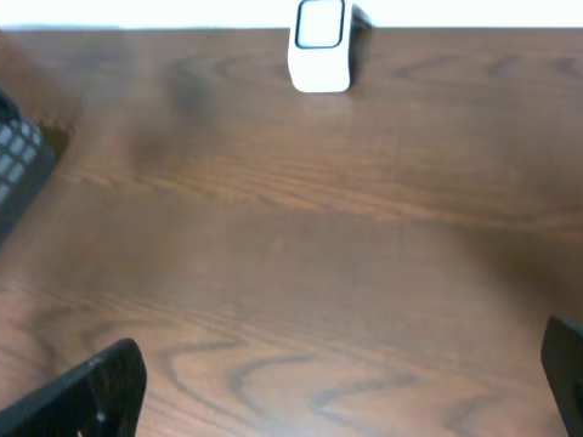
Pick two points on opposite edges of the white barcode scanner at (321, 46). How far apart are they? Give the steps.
True size ~ 8.9 cm
Edges: (289, 46), (350, 46)
Size in the image = 350 - 289 = 61 px
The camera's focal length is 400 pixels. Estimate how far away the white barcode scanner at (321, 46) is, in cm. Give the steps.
Depth = focal length * true size / size in the image = 400 * 8.9 / 61 = 58.4 cm
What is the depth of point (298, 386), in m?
0.425
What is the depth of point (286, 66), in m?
0.651
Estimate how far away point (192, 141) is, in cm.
61.4
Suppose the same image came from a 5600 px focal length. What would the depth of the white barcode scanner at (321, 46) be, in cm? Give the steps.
Depth = focal length * true size / size in the image = 5600 * 8.9 / 61 = 817.0 cm
